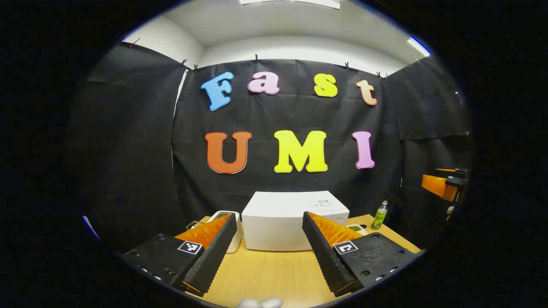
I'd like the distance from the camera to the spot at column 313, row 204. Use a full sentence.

From the lens, the spot at column 313, row 204 is about 49.3 cm away.

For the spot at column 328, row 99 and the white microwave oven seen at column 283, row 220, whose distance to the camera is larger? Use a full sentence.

Looking at the spot at column 328, row 99 and the white microwave oven seen at column 283, row 220, the one further back is the spot at column 328, row 99.

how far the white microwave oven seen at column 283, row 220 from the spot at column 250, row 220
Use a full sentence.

The direct distance between the white microwave oven seen at column 283, row 220 and the spot at column 250, row 220 works out to 11.2 cm.

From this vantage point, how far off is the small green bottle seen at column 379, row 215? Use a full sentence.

The small green bottle seen at column 379, row 215 sits 45.8 cm from the camera.

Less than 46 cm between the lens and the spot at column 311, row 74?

No

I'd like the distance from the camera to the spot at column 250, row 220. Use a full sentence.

From the viewpoint of this photo, the spot at column 250, row 220 is 41.5 cm away.

